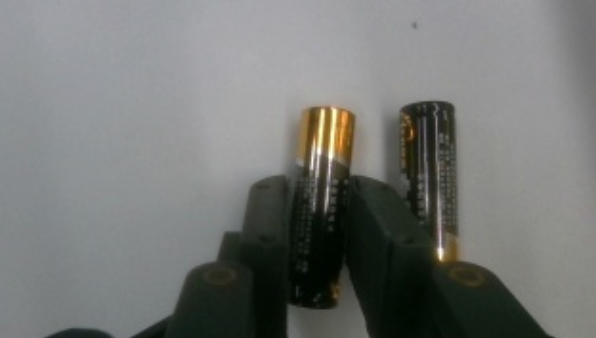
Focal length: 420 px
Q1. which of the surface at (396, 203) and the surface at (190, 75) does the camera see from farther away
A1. the surface at (190, 75)

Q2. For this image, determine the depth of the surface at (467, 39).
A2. 12.0 cm

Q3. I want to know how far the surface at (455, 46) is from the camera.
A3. 11.9 cm

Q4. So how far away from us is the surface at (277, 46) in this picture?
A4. 11.6 cm

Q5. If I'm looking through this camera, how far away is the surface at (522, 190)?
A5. 11.6 cm

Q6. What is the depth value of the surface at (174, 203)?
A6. 10.9 cm

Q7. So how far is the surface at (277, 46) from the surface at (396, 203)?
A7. 5.8 cm

